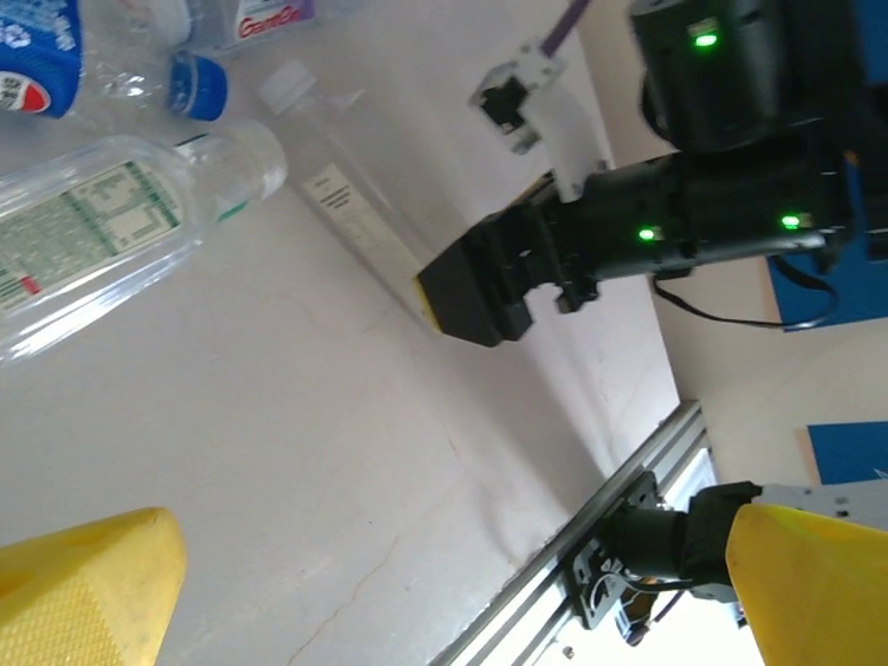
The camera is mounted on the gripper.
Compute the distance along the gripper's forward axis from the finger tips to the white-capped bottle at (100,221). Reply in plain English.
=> Looks like 12.7 centimeters.
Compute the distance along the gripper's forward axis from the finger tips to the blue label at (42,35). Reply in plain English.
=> Looks like 15.8 centimeters.
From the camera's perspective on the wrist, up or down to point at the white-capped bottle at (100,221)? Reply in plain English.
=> In the picture, up.
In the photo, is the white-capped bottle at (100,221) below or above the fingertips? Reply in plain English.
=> In the photo, the white-capped bottle at (100,221) is above the fingertips.
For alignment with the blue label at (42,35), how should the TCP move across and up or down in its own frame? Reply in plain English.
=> Move 15.2 centimeters left and 8.4 centimeters up.
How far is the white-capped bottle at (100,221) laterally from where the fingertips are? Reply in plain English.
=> Probably 12.9 centimeters left.
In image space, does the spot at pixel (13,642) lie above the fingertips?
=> No.
